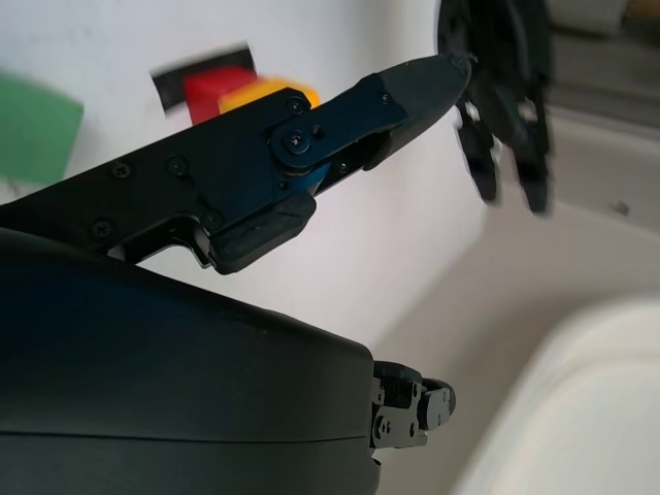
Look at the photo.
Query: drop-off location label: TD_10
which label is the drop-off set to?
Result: It's TD_10
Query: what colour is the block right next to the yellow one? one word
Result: Red
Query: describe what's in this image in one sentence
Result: A black robotic hand with jointed fingers is held over a white surface with a few coloured blocks, with a second blurry black hand or gripper at the top right and a white rounded object at the lower right.
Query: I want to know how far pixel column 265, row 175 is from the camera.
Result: ~8.6 centimetres.
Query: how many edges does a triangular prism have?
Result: Nine edges
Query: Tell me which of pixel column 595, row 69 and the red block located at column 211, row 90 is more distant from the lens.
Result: Pixel column 595, row 69.
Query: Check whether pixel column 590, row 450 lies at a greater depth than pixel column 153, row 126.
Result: Yes.
